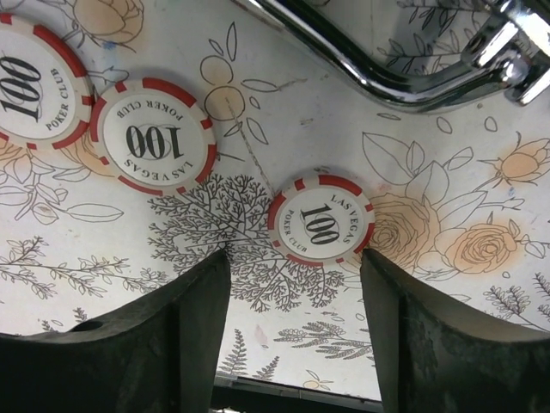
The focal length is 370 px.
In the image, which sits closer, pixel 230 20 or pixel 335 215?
pixel 230 20

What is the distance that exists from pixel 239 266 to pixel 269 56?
0.272 feet

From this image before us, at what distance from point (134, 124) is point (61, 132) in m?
0.024

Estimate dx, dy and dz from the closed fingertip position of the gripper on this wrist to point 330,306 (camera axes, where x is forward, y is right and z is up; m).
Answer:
(0.017, 0.017, -0.025)

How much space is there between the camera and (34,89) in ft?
0.380

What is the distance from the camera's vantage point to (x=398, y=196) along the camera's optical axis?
0.134 m

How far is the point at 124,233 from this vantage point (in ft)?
0.483

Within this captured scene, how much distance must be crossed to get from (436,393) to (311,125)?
0.084 metres

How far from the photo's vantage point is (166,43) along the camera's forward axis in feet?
0.359

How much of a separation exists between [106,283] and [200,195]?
0.063 m

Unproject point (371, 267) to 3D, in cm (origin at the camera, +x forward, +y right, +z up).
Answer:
(12.5, 3.3, -2.1)

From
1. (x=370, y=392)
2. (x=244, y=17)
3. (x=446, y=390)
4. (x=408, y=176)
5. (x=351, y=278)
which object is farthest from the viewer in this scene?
(x=370, y=392)

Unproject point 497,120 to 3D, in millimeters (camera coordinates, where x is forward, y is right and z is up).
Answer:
(117, 73, 28)

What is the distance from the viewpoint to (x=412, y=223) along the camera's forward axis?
14.0 cm

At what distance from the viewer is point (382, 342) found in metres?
0.109

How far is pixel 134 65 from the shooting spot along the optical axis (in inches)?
4.47

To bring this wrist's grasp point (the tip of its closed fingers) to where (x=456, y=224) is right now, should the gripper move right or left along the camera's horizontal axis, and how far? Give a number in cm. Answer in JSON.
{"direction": "right", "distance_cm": 6.2}

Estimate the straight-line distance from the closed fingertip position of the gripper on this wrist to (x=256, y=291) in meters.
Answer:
0.027

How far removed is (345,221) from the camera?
0.140 metres

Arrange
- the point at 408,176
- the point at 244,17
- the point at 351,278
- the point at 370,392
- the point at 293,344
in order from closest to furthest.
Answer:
the point at 244,17, the point at 408,176, the point at 351,278, the point at 293,344, the point at 370,392

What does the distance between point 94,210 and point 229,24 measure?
8.4cm

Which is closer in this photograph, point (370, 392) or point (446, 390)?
point (446, 390)

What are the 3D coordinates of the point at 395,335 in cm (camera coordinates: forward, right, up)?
(9.4, 3.1, -3.3)

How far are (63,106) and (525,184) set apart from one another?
158 mm

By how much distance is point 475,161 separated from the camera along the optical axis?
0.125 meters

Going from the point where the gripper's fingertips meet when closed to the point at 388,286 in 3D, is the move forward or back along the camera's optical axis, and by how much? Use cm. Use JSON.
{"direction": "back", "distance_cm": 4.8}

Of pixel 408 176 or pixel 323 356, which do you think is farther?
pixel 323 356
